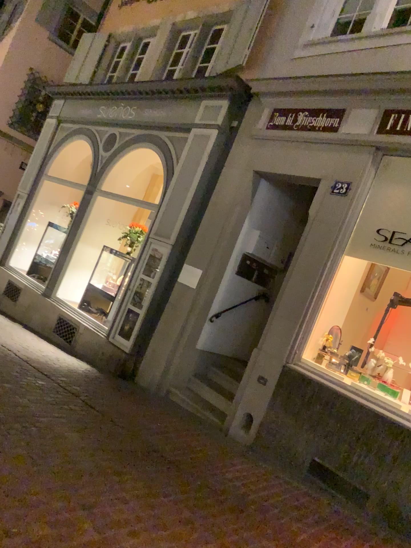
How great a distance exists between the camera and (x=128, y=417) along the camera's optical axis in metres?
4.51

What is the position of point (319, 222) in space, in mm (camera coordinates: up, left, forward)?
(495, -1241, 4938)

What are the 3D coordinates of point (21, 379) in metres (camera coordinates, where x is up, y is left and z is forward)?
(-1.10, 1.82, 4.50)

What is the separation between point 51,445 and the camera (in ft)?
10.5

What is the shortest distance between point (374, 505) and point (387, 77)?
13.2ft

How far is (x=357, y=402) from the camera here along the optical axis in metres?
4.10

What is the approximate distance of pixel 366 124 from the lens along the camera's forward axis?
482 cm

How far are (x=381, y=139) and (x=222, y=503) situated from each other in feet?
12.2

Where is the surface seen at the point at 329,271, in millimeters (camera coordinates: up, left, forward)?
(-39, -1313, 4773)

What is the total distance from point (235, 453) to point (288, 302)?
164cm

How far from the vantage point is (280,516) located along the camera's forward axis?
3340 mm

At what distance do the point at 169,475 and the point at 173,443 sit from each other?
774 millimetres

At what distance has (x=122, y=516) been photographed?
8.44 ft

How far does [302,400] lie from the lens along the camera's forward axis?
14.6 feet

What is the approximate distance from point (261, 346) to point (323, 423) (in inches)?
40.7

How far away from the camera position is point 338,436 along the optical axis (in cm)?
413

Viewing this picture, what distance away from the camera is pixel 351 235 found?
4754 millimetres
